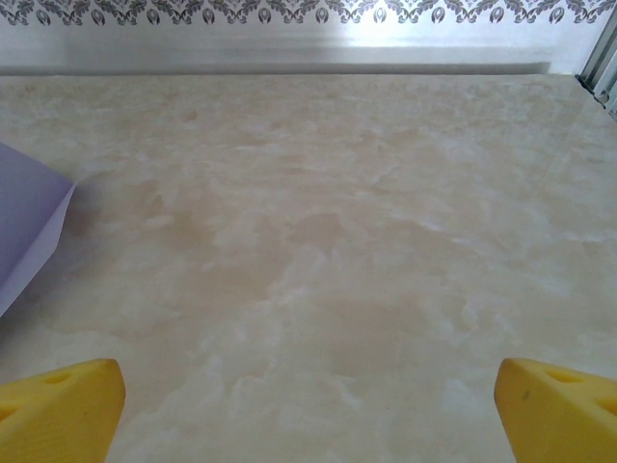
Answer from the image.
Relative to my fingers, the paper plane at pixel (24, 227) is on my left.
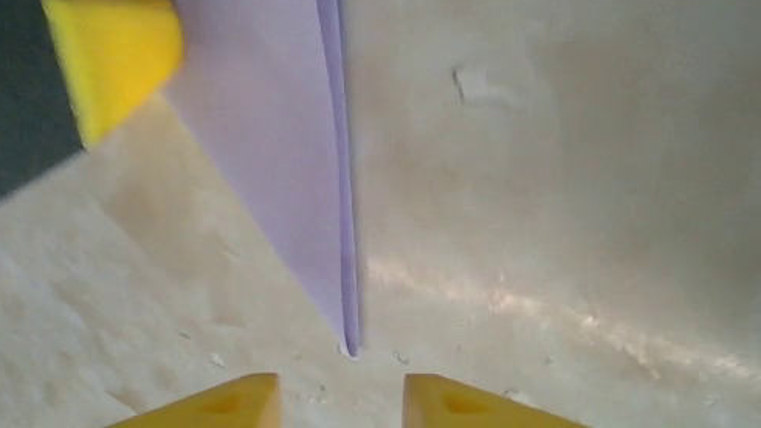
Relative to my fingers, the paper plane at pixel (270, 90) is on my left.
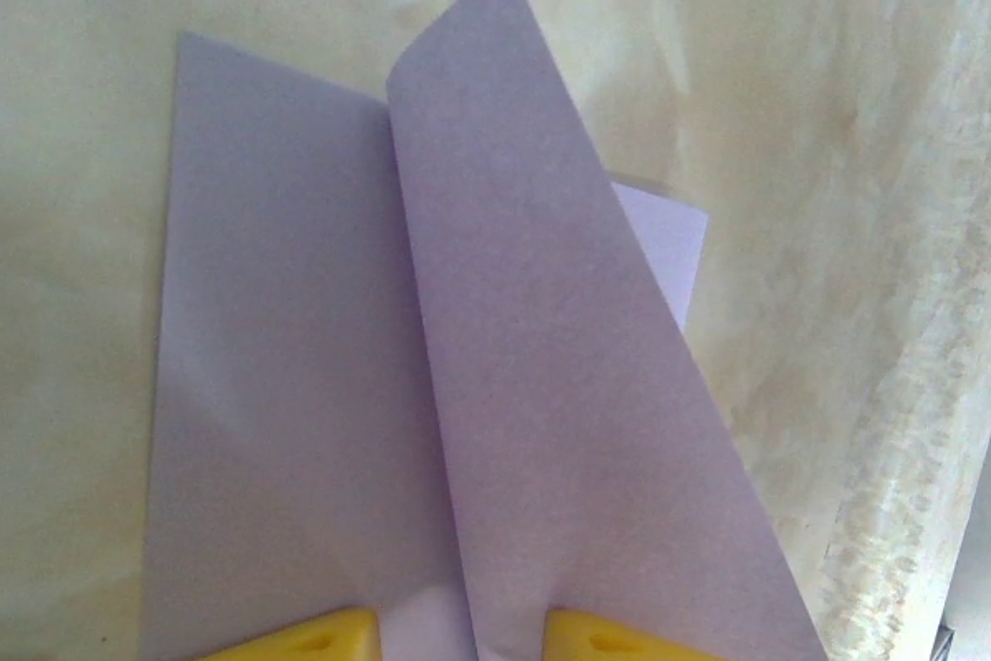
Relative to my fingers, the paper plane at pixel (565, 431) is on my right.
